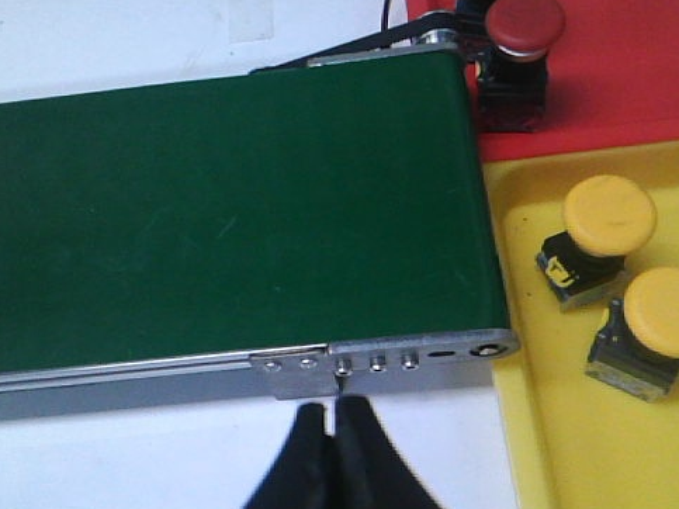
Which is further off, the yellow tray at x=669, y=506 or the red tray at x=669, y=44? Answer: The red tray
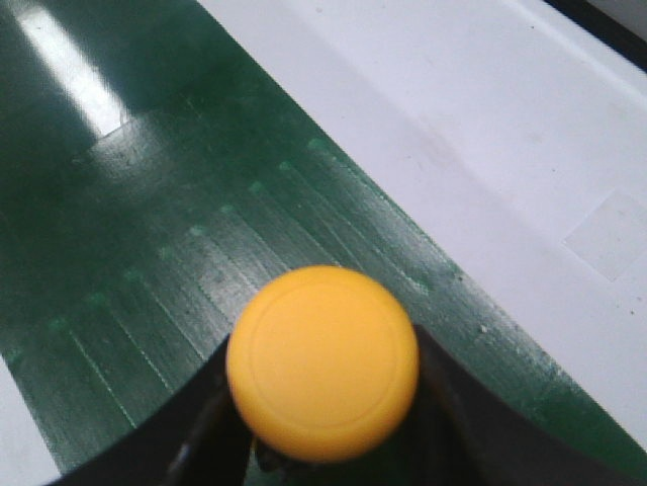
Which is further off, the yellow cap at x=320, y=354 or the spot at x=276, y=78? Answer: The spot at x=276, y=78
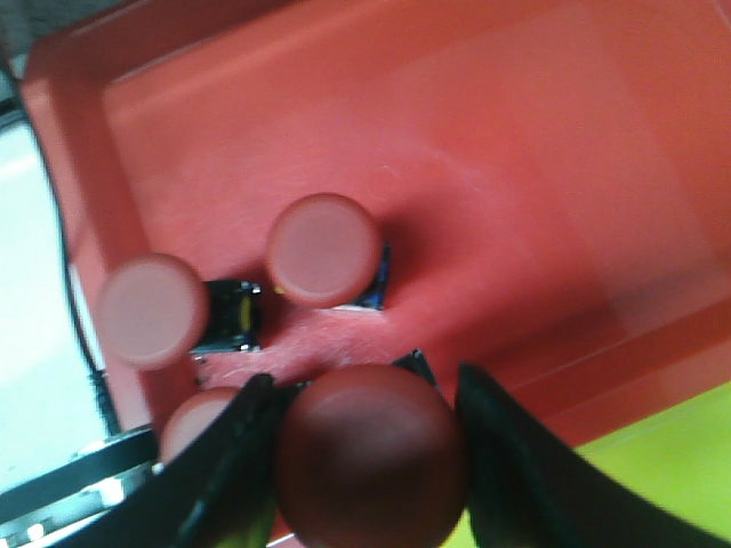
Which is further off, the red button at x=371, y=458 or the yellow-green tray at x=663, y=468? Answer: The yellow-green tray
